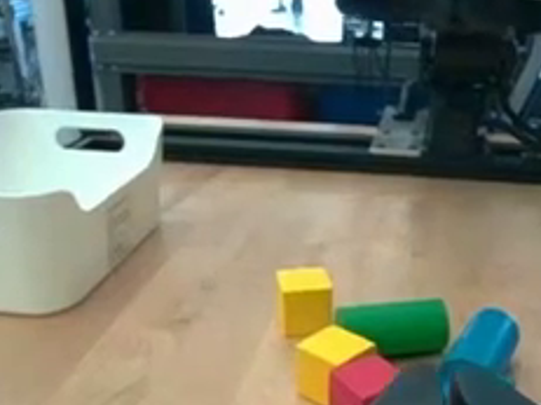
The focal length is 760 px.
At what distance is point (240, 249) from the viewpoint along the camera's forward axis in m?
0.577

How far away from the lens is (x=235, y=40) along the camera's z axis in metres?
2.606

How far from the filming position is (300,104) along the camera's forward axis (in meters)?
2.604

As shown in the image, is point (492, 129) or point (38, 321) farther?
point (492, 129)

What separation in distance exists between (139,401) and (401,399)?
327mm

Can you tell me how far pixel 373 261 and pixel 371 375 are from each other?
0.198 meters

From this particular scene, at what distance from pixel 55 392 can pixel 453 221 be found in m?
0.348

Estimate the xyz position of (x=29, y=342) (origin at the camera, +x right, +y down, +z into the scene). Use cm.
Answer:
(-13.8, 8.2, 45.5)

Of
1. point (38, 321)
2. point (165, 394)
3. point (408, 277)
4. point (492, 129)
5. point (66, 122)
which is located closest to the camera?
point (165, 394)

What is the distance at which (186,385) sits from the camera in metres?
0.407

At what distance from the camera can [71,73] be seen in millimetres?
2871

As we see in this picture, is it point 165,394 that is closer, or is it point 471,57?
point 165,394

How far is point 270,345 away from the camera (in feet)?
1.446

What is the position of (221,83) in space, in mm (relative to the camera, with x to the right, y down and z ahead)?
(-156, -401, 2688)

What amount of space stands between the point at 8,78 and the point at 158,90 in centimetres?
231.1

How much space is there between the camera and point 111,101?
280.1 centimetres

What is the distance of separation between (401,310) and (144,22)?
2540 millimetres

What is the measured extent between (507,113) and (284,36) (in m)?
1.917

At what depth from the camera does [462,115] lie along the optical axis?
71.9cm

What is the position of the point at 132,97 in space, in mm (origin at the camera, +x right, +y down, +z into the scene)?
(-475, -365, 2825)

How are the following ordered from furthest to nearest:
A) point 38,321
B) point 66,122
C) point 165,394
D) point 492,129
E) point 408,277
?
point 492,129 → point 66,122 → point 408,277 → point 38,321 → point 165,394

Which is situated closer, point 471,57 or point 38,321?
point 38,321

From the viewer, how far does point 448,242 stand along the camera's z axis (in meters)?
0.576
